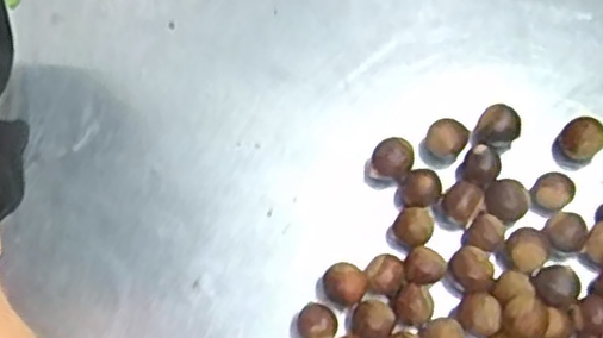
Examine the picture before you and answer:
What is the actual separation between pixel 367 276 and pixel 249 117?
0.396ft

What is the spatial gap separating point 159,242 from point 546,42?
271mm

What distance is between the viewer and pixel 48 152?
464 mm

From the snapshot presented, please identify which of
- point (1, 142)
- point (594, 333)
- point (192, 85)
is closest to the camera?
point (1, 142)

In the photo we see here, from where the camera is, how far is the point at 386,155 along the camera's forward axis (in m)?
0.447

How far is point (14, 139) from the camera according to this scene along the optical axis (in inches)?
13.21

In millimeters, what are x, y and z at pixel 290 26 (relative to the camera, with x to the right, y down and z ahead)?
(-7, -89, 493)

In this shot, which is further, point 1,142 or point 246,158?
point 246,158

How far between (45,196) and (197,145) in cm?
9.5

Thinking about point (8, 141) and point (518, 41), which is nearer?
point (8, 141)

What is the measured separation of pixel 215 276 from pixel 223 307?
0.018 metres

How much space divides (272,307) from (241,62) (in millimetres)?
153

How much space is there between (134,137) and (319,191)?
0.382 feet

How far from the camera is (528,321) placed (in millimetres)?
399

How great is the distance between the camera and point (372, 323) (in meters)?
0.413

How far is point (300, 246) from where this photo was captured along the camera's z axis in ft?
1.460

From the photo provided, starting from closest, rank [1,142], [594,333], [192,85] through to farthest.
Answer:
[1,142] < [594,333] < [192,85]

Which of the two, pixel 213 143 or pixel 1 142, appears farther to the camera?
pixel 213 143

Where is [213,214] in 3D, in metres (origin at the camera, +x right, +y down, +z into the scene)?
(-0.050, 0.026, 0.446)

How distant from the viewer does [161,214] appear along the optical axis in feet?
1.472

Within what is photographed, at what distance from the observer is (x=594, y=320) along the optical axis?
0.412 metres

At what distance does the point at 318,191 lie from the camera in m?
0.457

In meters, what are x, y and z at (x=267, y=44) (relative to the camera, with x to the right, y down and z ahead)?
(-0.021, -0.077, 0.486)
